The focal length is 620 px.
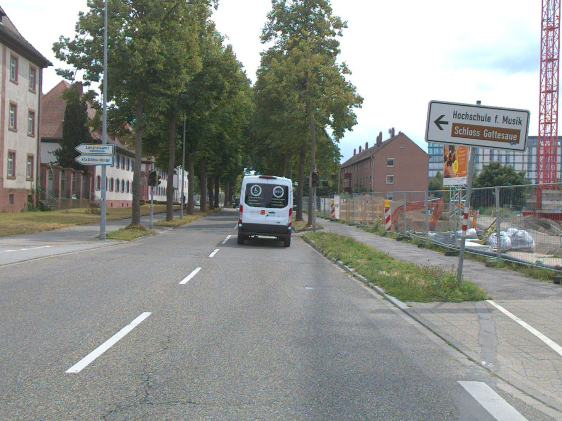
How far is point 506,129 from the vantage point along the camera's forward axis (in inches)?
426

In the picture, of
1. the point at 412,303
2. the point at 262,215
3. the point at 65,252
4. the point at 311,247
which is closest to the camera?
the point at 412,303

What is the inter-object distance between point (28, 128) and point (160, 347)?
151 feet

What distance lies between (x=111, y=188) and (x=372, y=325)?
7234 centimetres

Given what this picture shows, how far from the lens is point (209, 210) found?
6954 centimetres

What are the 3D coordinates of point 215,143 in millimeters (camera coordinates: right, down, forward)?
(-6574, -6449, 62551)

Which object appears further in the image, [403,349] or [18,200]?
[18,200]

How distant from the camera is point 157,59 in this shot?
25.6 meters

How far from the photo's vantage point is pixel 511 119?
426 inches

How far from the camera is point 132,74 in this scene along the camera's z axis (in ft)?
86.2

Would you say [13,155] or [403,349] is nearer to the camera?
[403,349]

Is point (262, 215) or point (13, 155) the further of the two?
point (13, 155)

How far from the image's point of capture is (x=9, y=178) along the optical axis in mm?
44638

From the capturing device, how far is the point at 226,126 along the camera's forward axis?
63960 mm

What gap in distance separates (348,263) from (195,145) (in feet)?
120

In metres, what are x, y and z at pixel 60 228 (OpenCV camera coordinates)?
(-10.22, 0.79, 28.91)

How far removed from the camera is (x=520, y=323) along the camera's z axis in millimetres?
8466

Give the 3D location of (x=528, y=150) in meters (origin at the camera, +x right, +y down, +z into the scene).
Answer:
(4.29, -1.00, 10.79)

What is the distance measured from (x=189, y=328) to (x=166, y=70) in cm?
1996

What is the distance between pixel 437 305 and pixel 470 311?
25.8 inches

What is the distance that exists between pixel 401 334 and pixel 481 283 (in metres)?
5.61

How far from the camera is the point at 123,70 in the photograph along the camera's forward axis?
26232 mm

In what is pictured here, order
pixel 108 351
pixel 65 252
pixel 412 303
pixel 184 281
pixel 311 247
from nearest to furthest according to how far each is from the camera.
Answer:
pixel 108 351
pixel 412 303
pixel 184 281
pixel 65 252
pixel 311 247
